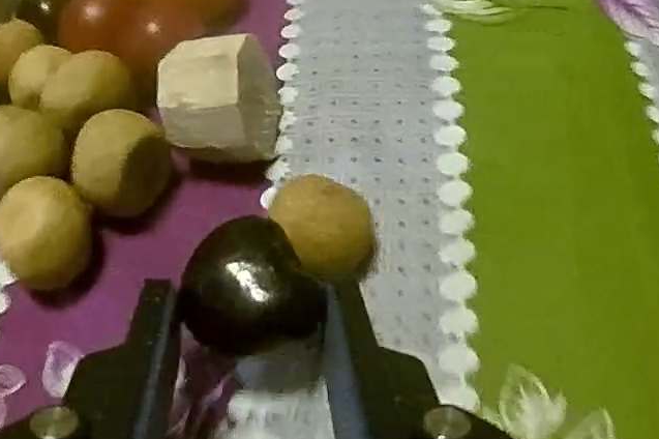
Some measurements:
Compute the depth of the dark fruit in camera coordinates.
a: 32.8 cm b: 11.6 cm c: 55.3 cm d: 19.5 cm
Answer:
b
Give your best guess for how wide the dark fruit is.
a: 2.5 cm b: 5.1 cm c: 10.4 cm
Answer:
a
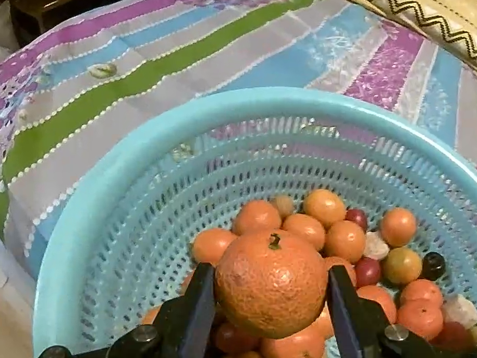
Compute the depth of the blue basket in camera coordinates.
a: 31.1 cm b: 14.5 cm
Answer:
b
Give your best guess for how wide the orange is.
a: 3.9 cm b: 7.6 cm c: 14.5 cm
Answer:
a
